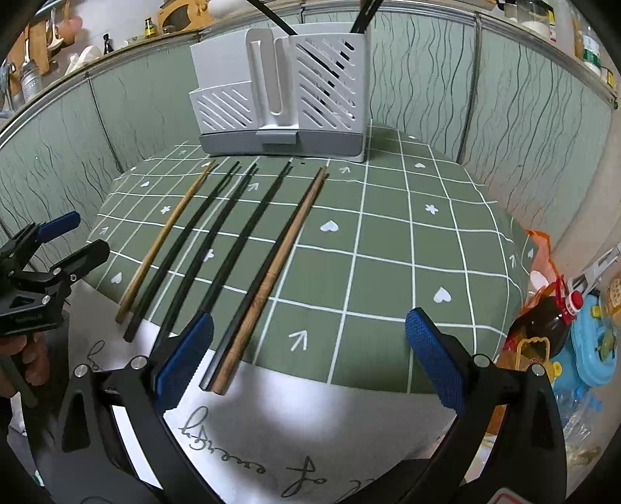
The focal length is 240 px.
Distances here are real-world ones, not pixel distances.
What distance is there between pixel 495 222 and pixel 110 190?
0.57 m

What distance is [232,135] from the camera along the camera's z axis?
29.2cm

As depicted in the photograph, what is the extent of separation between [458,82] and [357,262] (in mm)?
538

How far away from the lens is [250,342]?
145 millimetres

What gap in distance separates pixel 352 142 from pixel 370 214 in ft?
0.36

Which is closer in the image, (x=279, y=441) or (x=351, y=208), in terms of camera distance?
(x=279, y=441)

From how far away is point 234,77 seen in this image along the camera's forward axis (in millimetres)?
240

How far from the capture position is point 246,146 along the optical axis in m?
0.30

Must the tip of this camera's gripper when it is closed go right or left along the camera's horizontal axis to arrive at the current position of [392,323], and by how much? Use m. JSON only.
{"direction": "right", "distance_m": 0.055}

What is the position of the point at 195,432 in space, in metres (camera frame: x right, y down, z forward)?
(-0.068, 0.111, 0.099)

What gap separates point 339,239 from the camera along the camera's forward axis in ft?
0.65

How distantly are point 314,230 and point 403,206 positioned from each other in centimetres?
9.4

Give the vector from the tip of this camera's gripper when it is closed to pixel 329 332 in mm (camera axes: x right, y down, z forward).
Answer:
(13, 18, 17)

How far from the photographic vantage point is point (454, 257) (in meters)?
0.18

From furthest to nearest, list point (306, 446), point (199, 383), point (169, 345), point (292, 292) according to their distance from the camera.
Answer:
point (292, 292) > point (199, 383) > point (306, 446) > point (169, 345)

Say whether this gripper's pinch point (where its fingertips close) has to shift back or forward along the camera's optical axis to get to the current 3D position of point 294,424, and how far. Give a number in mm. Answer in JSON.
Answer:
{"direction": "back", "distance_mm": 22}

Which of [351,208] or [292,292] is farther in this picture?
[351,208]

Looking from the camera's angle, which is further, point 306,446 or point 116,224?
point 116,224

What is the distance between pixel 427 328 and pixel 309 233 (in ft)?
0.43

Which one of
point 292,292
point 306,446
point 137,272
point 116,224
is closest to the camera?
point 306,446

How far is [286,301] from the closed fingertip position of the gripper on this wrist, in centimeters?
3.8

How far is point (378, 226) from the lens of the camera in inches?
8.10

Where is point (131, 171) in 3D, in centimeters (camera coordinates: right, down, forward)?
(-33.3, -14.4, 34.2)

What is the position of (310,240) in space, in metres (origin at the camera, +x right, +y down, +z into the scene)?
(0.002, -0.007, 0.198)

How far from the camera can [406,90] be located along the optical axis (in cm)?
45.9

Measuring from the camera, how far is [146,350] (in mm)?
137

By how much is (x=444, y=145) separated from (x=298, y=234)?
537 millimetres
